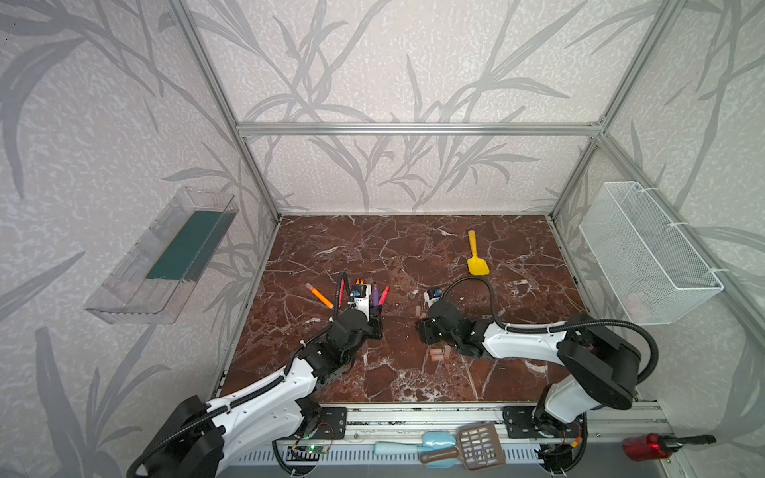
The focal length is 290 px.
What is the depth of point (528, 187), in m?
1.192
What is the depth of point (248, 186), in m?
1.082
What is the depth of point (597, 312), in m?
1.006
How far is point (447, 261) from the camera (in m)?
1.090
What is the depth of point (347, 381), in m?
0.823
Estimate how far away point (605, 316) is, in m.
0.988
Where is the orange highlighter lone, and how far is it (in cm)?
(328, 303), 96.7 cm
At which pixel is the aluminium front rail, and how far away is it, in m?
(391, 418), 0.765 m
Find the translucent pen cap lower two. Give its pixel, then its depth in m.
(437, 353), 0.870 m
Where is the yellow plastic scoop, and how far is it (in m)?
(477, 266), 1.061 m
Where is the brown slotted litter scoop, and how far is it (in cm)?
(481, 439), 73.4 cm
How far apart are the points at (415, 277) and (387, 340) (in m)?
0.243
